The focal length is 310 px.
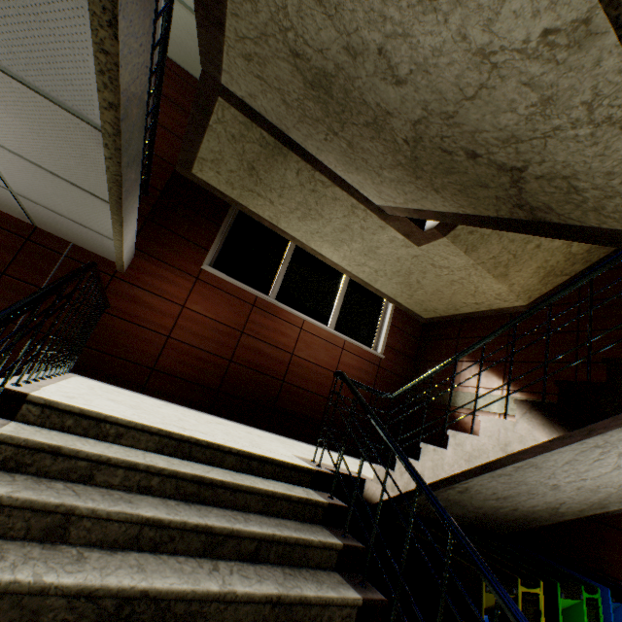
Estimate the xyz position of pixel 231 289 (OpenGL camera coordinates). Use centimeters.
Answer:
(-132, 36, -518)

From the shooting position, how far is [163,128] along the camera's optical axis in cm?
495

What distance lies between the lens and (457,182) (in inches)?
88.3

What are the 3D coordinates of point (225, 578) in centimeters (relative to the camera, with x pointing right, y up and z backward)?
(-46, -145, -169)

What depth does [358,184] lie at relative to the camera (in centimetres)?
376

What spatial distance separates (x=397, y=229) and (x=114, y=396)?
4124mm

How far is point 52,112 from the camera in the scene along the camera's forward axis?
1.81 meters

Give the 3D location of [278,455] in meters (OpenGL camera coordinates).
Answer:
(-0.31, -1.36, -2.93)

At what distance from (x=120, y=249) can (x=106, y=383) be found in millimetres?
1883

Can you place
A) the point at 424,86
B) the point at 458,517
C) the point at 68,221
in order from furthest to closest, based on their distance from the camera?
the point at 458,517, the point at 68,221, the point at 424,86

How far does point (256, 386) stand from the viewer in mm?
5172

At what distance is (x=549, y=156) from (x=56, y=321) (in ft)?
10.2

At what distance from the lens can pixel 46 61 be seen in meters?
1.48

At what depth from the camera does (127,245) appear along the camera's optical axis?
355 centimetres

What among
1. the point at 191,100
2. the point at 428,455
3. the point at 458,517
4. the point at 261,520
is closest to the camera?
the point at 261,520

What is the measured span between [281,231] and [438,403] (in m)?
4.50

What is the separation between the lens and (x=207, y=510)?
2037mm

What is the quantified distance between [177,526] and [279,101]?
3.28 m

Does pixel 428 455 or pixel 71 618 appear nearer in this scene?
pixel 71 618

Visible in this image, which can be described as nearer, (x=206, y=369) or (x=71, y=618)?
(x=71, y=618)

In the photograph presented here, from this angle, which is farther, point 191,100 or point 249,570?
point 191,100

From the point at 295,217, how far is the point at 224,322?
81.7 inches

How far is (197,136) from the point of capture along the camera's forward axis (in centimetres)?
412
